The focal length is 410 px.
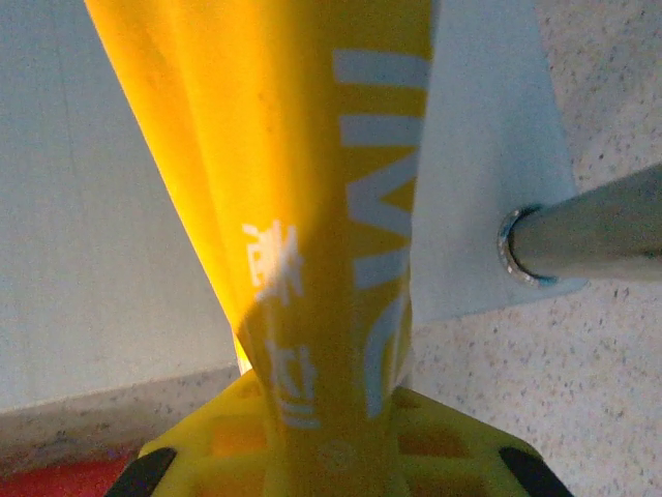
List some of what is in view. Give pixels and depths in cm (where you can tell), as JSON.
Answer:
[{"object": "sixth yellow pack", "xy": [331, 207], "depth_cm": 5.8}, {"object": "shiny metal leg", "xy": [590, 233]}]

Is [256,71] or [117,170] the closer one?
[256,71]

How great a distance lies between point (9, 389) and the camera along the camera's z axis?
0.19m

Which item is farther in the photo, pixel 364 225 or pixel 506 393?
pixel 506 393

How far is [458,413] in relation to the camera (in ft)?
0.24

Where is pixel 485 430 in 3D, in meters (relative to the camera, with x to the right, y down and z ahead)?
(0.025, 0.029, 0.067)

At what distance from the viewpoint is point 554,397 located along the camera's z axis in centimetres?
21.3

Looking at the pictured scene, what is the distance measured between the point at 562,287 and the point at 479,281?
4.7 centimetres

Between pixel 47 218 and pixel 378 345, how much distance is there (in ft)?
0.66

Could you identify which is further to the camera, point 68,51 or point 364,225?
point 68,51

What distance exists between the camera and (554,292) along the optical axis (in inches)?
8.59

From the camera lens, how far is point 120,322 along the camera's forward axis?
0.647 feet

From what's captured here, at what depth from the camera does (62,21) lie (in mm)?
202

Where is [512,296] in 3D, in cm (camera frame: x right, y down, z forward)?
(9.6, 2.4, 21.6)

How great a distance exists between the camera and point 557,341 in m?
0.22

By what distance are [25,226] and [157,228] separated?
6.4 cm

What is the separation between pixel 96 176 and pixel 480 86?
0.21 m

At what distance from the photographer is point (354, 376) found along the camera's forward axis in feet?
0.20
